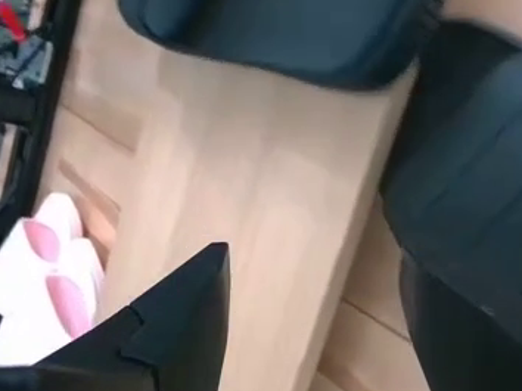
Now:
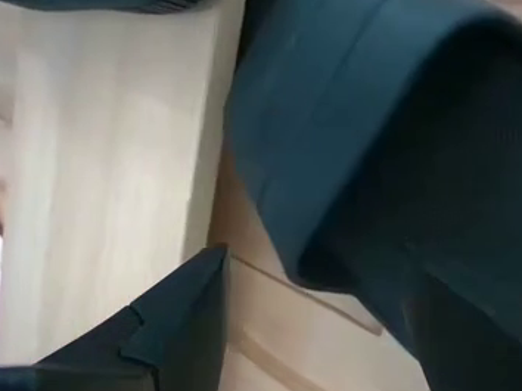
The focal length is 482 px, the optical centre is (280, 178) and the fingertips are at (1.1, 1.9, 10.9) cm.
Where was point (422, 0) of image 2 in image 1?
out of view
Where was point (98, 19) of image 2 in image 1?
[249, 75]
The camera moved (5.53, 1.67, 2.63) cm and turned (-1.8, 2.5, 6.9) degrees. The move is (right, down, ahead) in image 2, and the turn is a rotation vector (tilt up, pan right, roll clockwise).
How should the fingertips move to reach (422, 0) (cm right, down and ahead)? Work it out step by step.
Same point in image 1: out of view, so can't triangulate
Estimated depth ≈ 11.7 cm
Right of the camera = (x − centre x) × depth / focal length = (422 − 280) × 11.7 / 482 = 3.4 cm
Down from the camera = (y − centre y) × depth / focal length = (0 − 178) × 11.7 / 482 = -4.3 cm
From the fingertips = (right, down, depth) − fingertips = (3.4, -4.3, 11.7) − (1.1, 1.9, 10.9) = (2.3, -6.2, 0.8) cm
Between the fingers? no
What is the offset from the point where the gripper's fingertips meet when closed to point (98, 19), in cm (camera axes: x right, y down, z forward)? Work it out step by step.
Same point in image 1: (249, 75)
Lens distortion: small
With the camera's turn undone = (249, 75) rotated by (1.8, -2.5, -6.9) degrees = (214, 64)
Parallax in x = 214 − 98 = 116 px
Pixels from centre = 214 − 280 = -66 px
Depth = (focal length × move right − pixels from centre × move ahead) / parallax = (482 × 5.53 − (-66) × 2.63) / 116 = (2665.46 − (-173.58)) / 116 = 2839.04 / 116 = 24.5 cm
Right of the camera ≈ -9.4 cm
Down from the camera ≈ -8.1 cm
From the fingertips = (right, down, depth) − fingertips = (-9.4, -8.1, 24.5) − (1.1, 1.9, 10.9) = (-10.5, -10.0, 13.6) cm
Between the fingers? no
